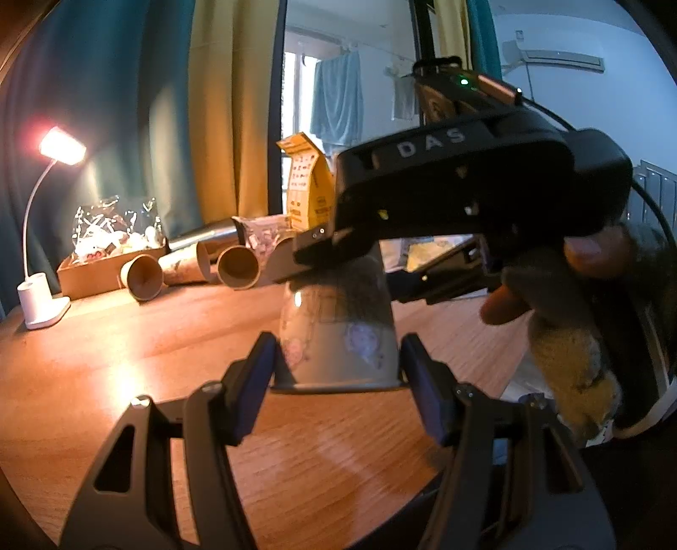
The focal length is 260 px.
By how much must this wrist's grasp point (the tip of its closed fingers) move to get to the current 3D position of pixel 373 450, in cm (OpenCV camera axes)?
(2.7, 8.9, 2.0)

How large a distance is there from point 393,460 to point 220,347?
208 millimetres

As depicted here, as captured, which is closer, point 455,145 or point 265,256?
point 455,145

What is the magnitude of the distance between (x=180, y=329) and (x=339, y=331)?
0.277 m

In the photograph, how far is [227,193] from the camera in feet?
1.754

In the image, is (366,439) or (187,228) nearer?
(366,439)

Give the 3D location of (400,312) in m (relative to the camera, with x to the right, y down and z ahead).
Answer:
(0.086, 0.049, 0.333)

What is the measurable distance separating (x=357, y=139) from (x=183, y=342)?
1.614 meters

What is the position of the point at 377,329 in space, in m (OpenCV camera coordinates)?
(0.017, 0.022, 0.101)

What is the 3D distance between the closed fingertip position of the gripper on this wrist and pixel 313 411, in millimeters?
95

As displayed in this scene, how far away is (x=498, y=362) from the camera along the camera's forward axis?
224 millimetres

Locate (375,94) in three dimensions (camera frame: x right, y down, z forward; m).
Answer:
(0.289, -1.311, 1.546)

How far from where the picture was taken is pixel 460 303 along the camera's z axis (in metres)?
0.342

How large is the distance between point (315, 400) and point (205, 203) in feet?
1.626

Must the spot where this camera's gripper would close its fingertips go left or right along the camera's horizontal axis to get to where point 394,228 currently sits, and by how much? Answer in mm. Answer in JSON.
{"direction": "right", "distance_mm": 22}

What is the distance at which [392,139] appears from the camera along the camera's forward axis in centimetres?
7.3

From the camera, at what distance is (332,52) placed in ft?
5.041

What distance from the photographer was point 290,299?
0.381ft

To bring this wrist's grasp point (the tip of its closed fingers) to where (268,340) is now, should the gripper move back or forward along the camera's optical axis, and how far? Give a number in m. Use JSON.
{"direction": "back", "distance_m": 0.028}

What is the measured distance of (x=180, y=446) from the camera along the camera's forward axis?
0.444 feet

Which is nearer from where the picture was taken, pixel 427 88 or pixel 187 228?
pixel 427 88

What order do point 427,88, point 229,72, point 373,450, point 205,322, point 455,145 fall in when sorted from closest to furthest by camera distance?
point 455,145 → point 427,88 → point 373,450 → point 205,322 → point 229,72

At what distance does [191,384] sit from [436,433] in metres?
0.220

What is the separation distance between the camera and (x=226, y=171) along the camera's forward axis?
19.93 inches

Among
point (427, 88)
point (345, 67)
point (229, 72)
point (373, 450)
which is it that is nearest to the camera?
point (427, 88)

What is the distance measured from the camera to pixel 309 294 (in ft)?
0.362

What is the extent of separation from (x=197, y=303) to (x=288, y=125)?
3.091 meters
